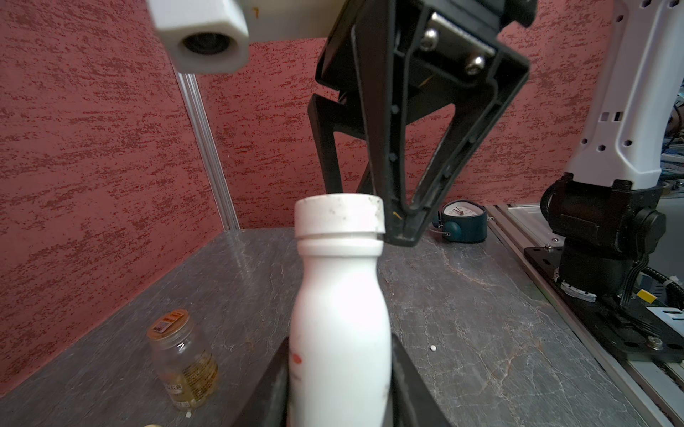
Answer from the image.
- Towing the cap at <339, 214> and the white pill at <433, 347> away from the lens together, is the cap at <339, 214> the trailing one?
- yes
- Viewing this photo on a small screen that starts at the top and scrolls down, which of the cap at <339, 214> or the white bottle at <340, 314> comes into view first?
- the cap
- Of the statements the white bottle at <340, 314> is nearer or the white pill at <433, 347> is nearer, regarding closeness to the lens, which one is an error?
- the white pill is nearer
